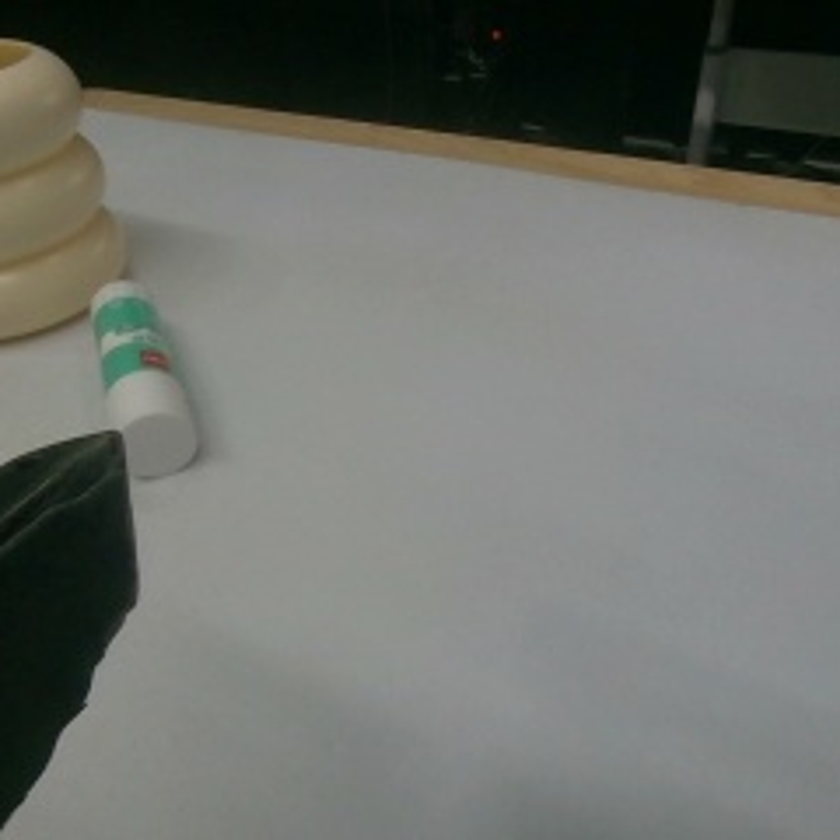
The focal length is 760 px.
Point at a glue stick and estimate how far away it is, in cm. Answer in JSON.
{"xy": [145, 404], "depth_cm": 23.7}
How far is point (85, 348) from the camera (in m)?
0.308
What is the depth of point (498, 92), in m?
2.002
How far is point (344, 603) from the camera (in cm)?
20.3
